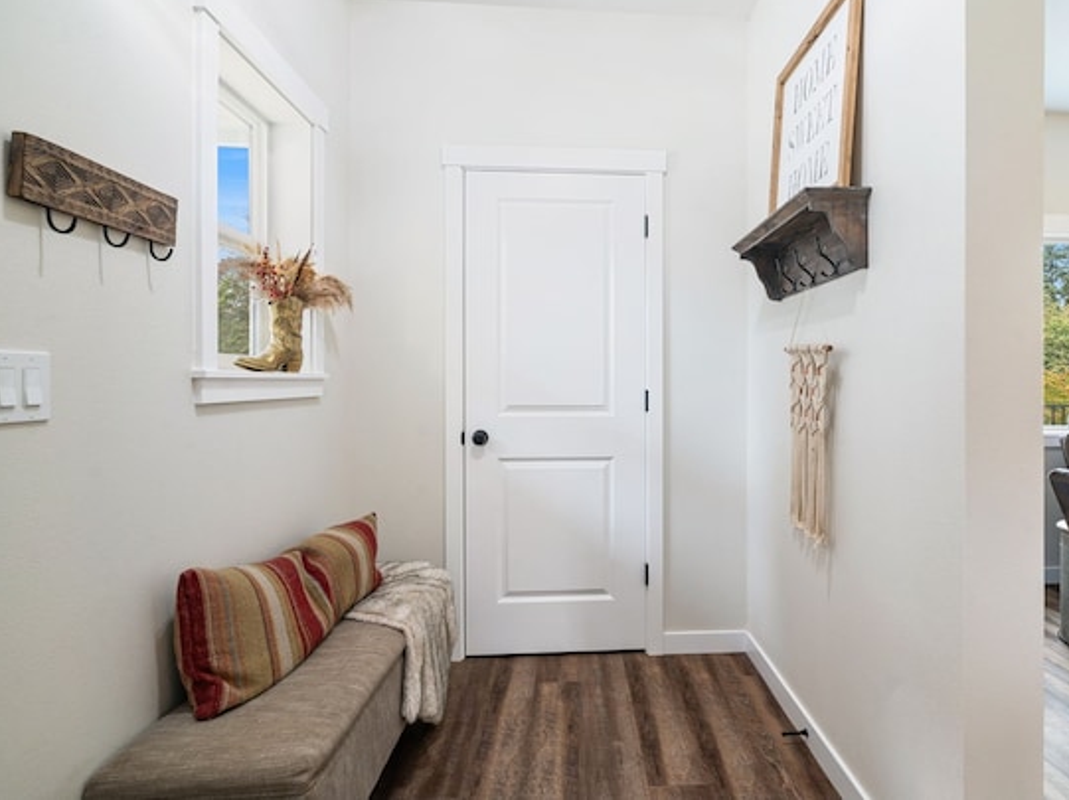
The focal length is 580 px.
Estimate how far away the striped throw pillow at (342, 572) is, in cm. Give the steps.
Endpoints: (304, 564), (377, 518)
True size ≈ 27.1 cm
Apparent size = √((377 − 304)² + (564 − 518)²) = 86 px
Distance from the camera = focal length × true size ÷ apparent size = 580 × 27.1 ÷ 86 = 182.8 cm
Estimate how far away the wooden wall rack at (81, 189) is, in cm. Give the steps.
Endpoints: (5, 165), (176, 241)
True size ≈ 35.1 cm
Apparent size = √((176 − 5)² + (241 − 165)²) = 187 px
Distance from the camera = focal length × true size ÷ apparent size = 580 × 35.1 ÷ 187 = 108.9 cm
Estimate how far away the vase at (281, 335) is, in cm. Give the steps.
Endpoints: (289, 297), (289, 372)
True size ≈ 24.0 cm
Apparent size = 372 − 297 = 75 px
Distance from the camera = focal length × true size ÷ apparent size = 580 × 24.0 ÷ 75 = 185.6 cm
